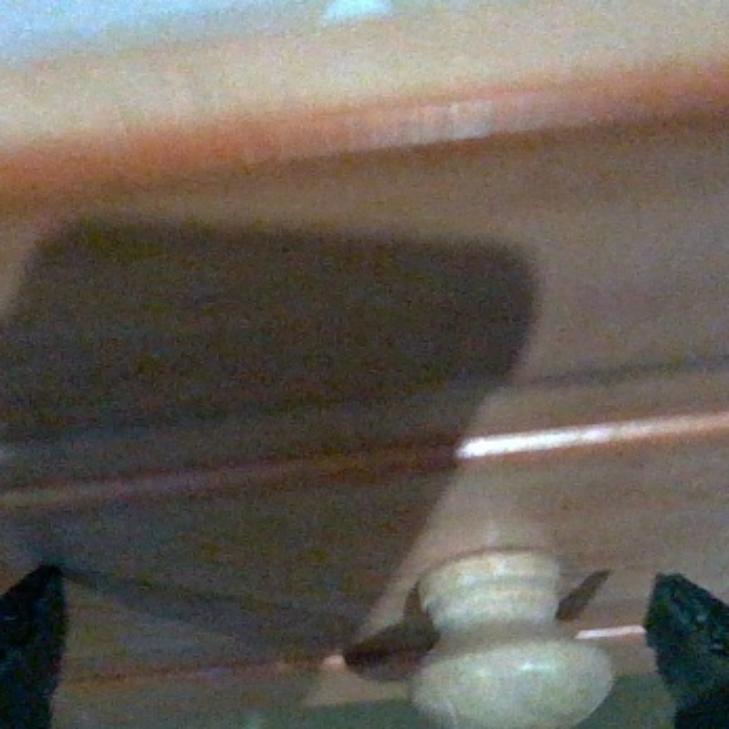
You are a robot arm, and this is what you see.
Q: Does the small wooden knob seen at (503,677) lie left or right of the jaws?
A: Right.
